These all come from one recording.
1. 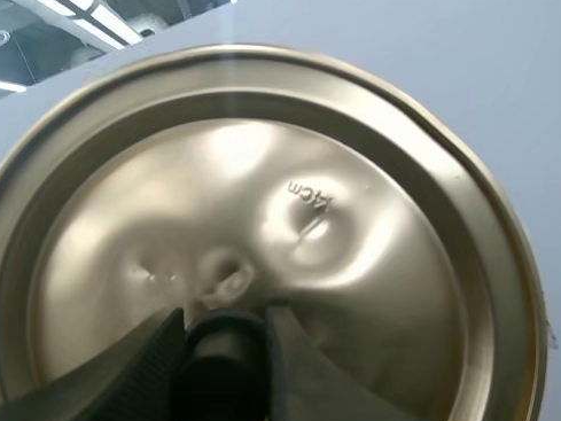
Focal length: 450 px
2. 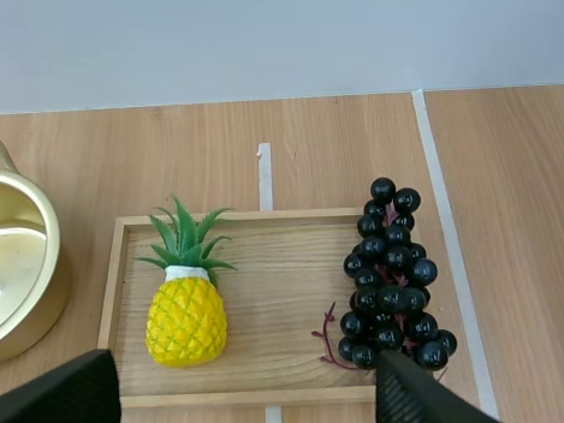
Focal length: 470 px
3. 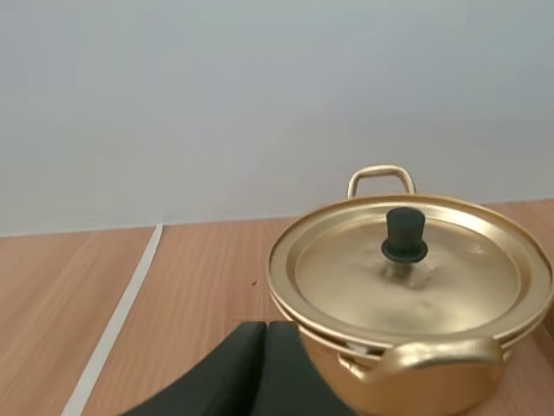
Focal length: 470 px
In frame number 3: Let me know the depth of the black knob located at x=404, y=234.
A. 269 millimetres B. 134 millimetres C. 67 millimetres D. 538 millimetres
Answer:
A
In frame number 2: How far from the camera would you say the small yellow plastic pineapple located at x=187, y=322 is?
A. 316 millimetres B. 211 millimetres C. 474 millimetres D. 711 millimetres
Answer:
A
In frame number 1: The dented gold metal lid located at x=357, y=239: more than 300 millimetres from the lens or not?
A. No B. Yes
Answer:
A
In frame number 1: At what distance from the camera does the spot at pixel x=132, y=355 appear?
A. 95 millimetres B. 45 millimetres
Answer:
A
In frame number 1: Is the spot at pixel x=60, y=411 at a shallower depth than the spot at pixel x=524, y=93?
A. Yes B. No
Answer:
A
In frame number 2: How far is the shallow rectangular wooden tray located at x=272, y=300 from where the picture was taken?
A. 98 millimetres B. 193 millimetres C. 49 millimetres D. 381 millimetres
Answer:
D
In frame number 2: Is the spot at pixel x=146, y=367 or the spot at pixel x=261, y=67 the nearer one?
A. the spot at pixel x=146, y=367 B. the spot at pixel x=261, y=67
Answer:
A
